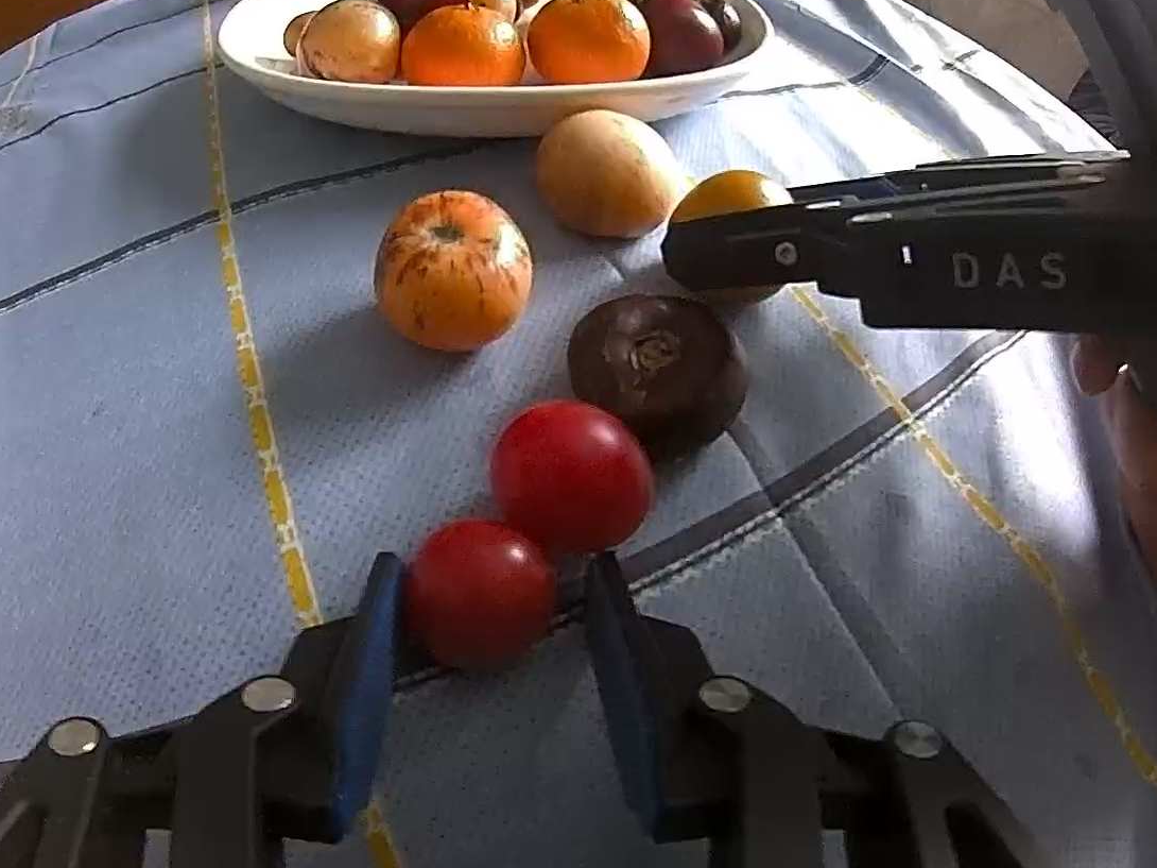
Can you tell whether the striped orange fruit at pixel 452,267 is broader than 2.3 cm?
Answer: Yes
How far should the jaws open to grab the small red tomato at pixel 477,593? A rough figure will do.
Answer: Around 3 cm, I'd say.
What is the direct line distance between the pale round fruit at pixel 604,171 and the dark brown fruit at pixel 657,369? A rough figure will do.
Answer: Best guess: 7 cm.
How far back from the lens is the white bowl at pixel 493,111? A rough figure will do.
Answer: I'd say 19 cm.
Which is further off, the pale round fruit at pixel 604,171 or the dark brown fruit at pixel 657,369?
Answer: The pale round fruit, it's more distant.
